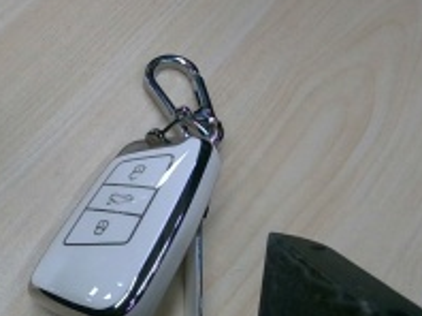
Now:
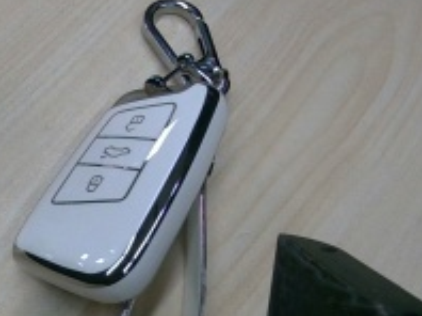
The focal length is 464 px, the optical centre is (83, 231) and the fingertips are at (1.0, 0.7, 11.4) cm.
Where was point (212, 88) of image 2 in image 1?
[205, 141]
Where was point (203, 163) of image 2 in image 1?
[199, 206]
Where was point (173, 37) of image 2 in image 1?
[172, 90]
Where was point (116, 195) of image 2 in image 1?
[120, 238]
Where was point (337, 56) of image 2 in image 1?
[322, 105]
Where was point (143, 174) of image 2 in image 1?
[145, 219]
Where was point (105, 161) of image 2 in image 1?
[111, 207]
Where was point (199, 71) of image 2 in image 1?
[195, 122]
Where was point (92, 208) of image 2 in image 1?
[100, 249]
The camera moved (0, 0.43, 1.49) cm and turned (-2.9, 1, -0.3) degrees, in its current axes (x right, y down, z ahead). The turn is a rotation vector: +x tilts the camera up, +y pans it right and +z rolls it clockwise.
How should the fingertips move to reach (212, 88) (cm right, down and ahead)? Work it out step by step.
In image 1: (205, 141)
Lens distortion: small
Corrected for the turn = (205, 141) rotated by (2.9, -1, 0.3) degrees = (198, 117)
Shift in y = 117 - 88 = 29 px
Pixels from centre = 117 - 231 = -114 px
Depth = (focal length · move down - pixels from centre · move ahead) / shift = (464 · 0.43 - (-114) · 1.49) / 29 = (199.52 - (-169.86)) / 29 = 369.38 / 29 = 12.7 cm
Right of the camera = (x - centre x) · depth / focal length = (212 - 83) · 12.7 / 464 = 3.5 cm
Down from the camera = (y - centre y) · depth / focal length = (88 - 231) · 12.7 / 464 = -3.9 cm
Offset = (right, down, depth) - fingertips = (3.5, -3.9, 12.7) - (1.0, 0.7, 11.4) = (2.5, -4.6, 1.3) cm
Is that point where the fingertips would close? no
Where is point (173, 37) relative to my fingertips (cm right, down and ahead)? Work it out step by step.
In image 1: (172, 90)
Lens distortion: small
Corrected for the turn = (172, 90) rotated by (2.9, -1, 0.3) degrees = (166, 65)
Shift in y = 65 - 37 = 28 px
Pixels from centre = 65 - 231 = -166 px
Depth = (focal length · move down - pixels from centre · move ahead) / shift = (464 · 0.43 - (-166) · 1.49) / 28 = (199.52 - (-247.34)) / 28 = 446.86 / 28 = 16.0 cm
Right of the camera = (x - centre x) · depth / focal length = (173 - 83) · 16.0 / 464 = 3.1 cm
Down from the camera = (y - centre y) · depth / focal length = (37 - 231) · 16.0 / 464 = -6.7 cm
Offset = (right, down, depth) - fingertips = (3.1, -6.7, 16.0) - (1.0, 0.7, 11.4) = (2.1, -7.4, 4.6) cm
Is that point where the fingertips would close? no
